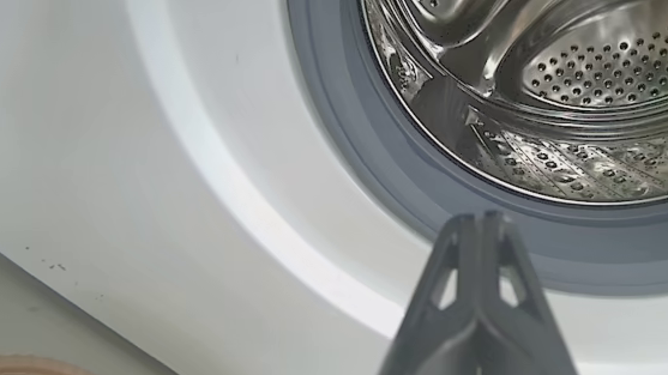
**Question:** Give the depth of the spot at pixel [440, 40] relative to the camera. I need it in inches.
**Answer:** about 28.4 inches

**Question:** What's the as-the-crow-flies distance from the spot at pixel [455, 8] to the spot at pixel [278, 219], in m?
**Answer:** about 0.398 meters

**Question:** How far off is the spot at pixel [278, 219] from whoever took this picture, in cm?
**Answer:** about 42.3 centimeters

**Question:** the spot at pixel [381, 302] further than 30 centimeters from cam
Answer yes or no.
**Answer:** yes

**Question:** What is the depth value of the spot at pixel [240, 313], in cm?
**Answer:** about 47.4 centimeters

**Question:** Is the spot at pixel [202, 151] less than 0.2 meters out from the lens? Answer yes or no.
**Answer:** no

